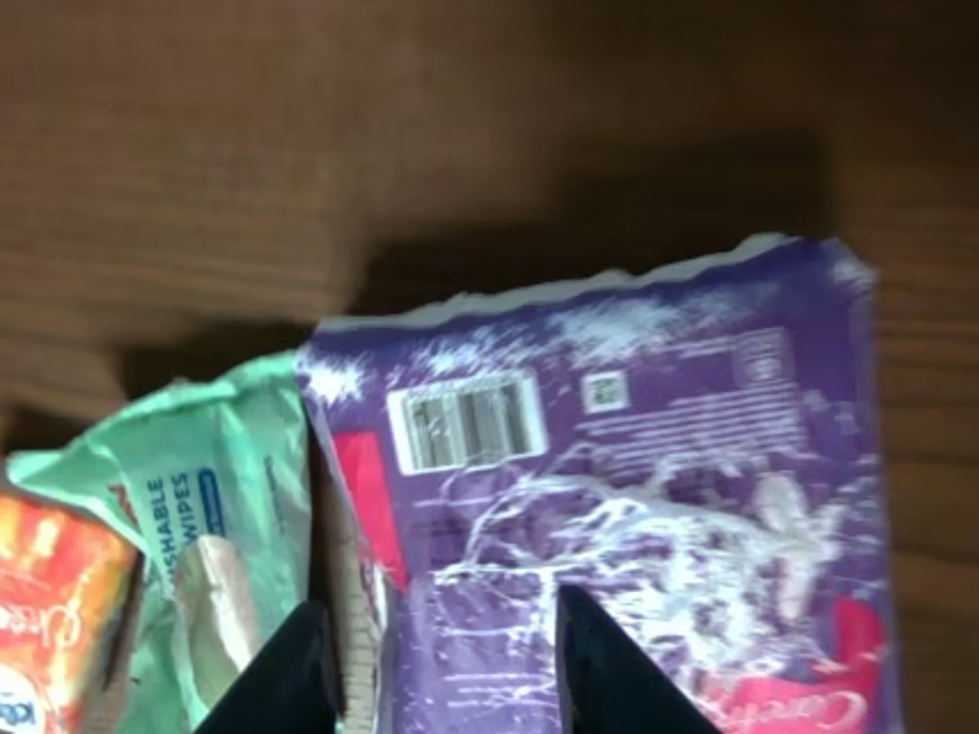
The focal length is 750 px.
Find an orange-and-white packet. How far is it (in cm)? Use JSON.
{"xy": [30, 565], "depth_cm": 20.4}
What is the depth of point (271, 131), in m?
0.209
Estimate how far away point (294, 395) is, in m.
0.203
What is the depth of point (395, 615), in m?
0.167
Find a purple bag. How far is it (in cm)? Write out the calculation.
Position in the image: (601, 434)
Edge pixels: (362, 541), (881, 501)
Size in the image = sqrt((881 - 362)^2 + (541 - 501)^2) = 521 px
Actual size: about 11.0 cm
Distance = focal length * actual size / size in the image = 750 * 11.0 / 521 = 15.8 cm
